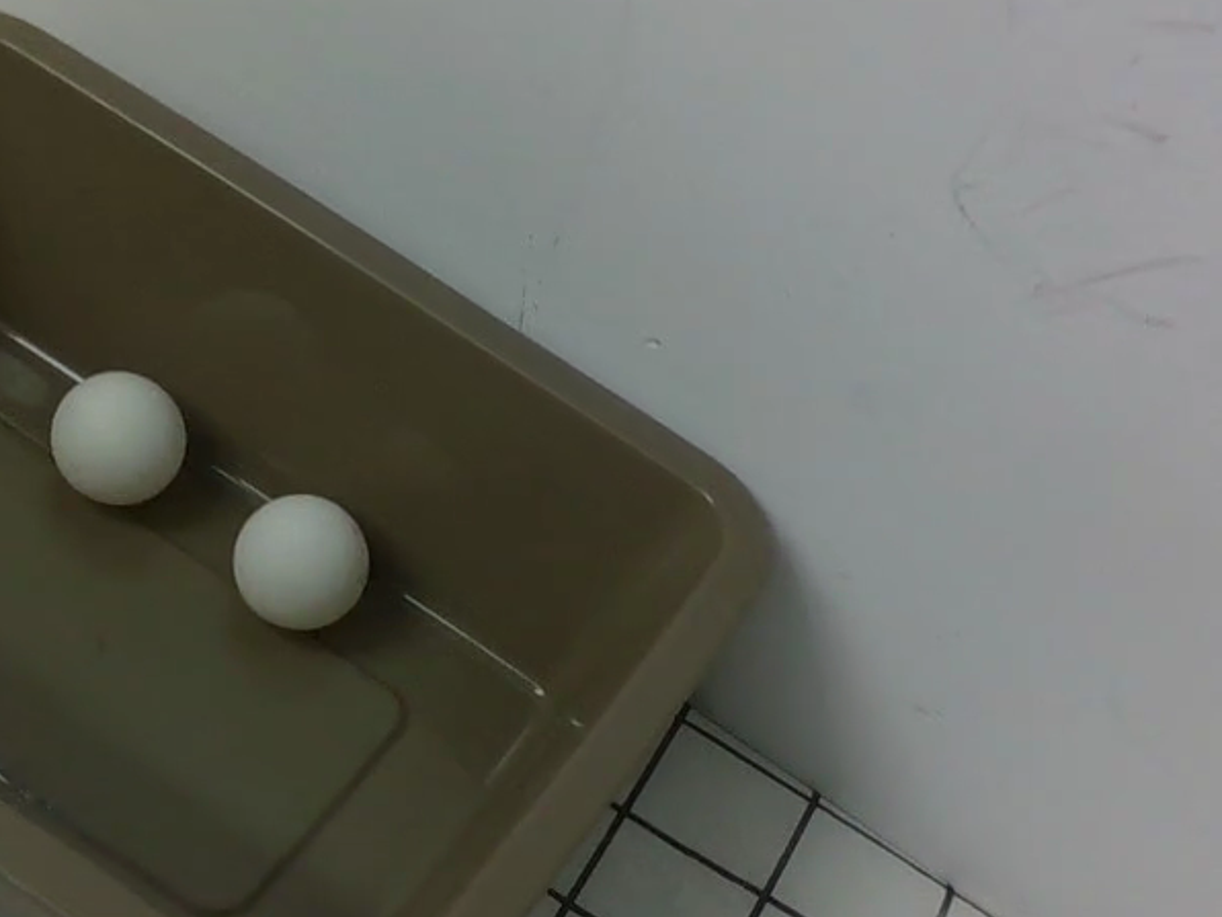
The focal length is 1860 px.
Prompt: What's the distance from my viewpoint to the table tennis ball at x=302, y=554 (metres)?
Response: I'd say 0.537 metres.

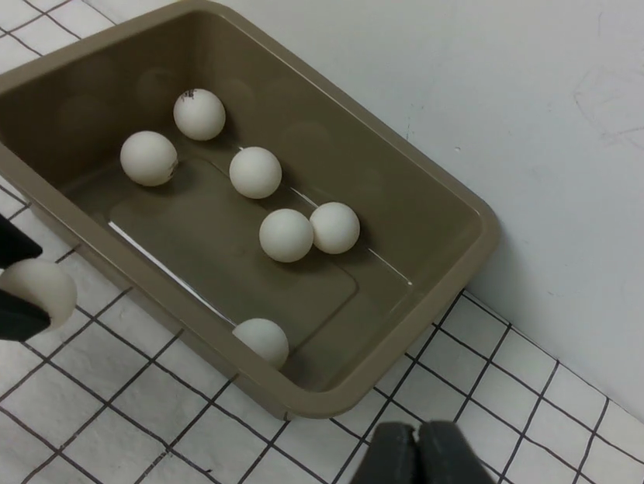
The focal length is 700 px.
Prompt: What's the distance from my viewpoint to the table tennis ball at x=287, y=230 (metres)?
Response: I'd say 0.512 metres.

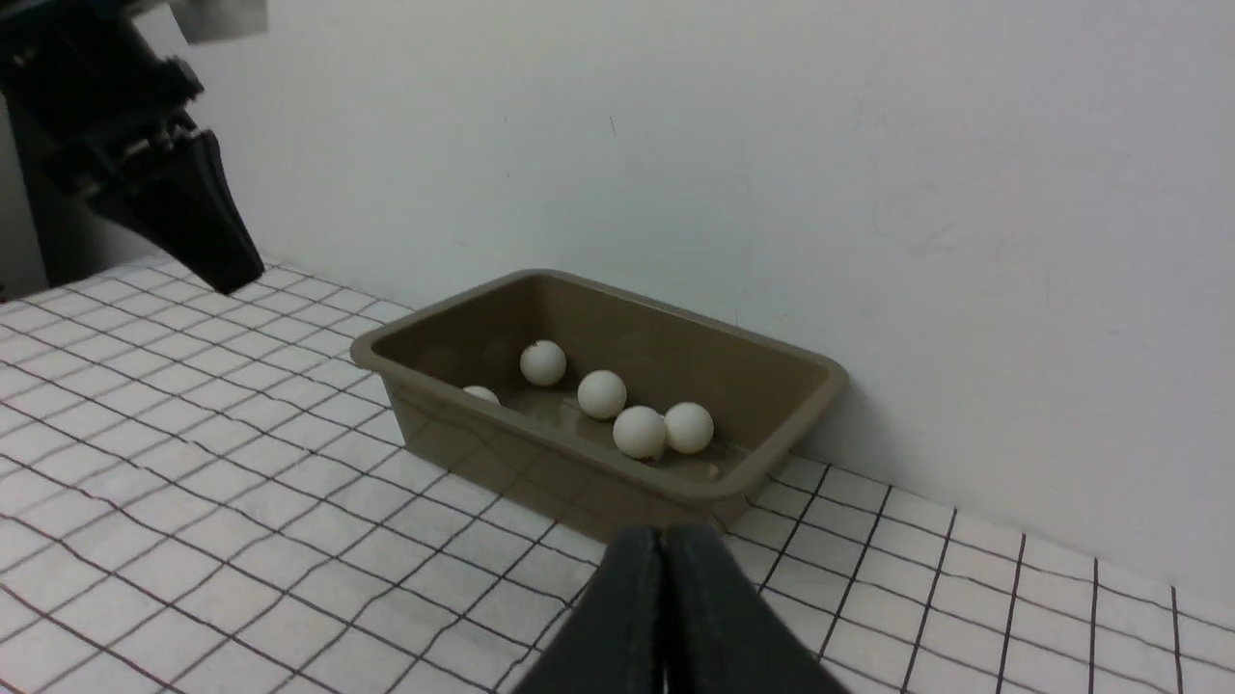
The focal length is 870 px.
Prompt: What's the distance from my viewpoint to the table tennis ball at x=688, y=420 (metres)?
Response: I'd say 0.667 metres.

